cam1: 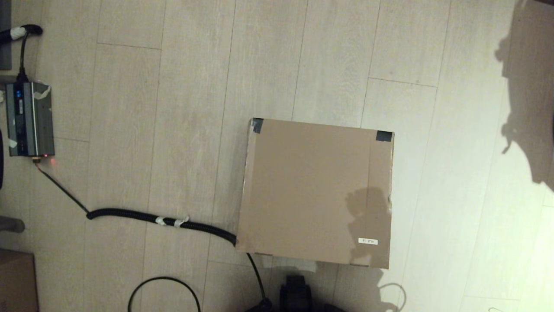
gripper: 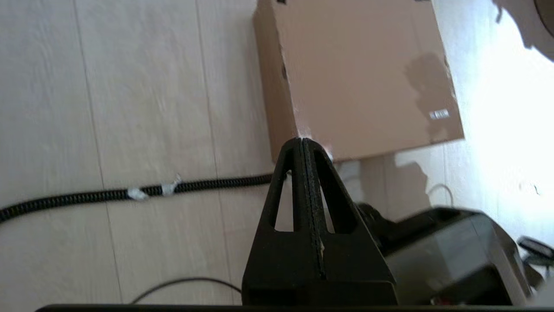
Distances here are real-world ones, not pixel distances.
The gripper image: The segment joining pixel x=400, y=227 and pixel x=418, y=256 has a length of 5.6 cm.
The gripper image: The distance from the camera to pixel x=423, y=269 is 39.9 cm.
